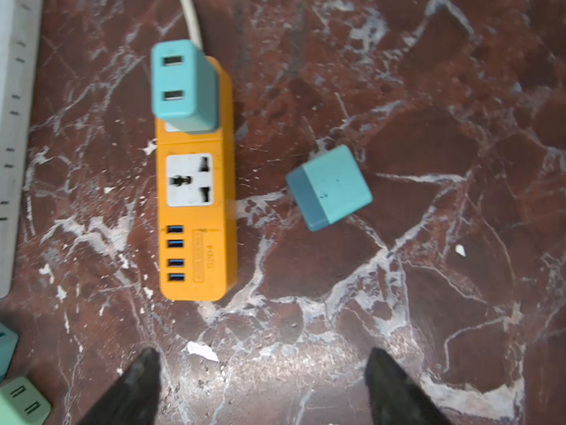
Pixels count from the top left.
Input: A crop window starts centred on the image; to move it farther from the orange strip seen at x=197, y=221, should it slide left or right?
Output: right
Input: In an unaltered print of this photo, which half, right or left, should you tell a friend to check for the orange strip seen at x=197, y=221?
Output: left
